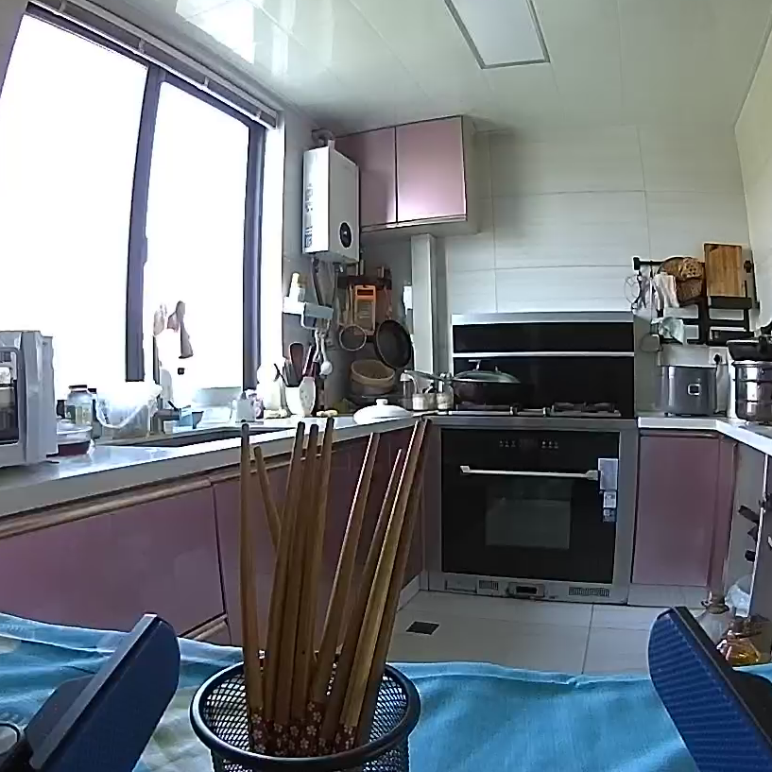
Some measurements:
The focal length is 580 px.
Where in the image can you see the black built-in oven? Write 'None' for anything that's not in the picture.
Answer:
(526, 505)
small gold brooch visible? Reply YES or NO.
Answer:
NO
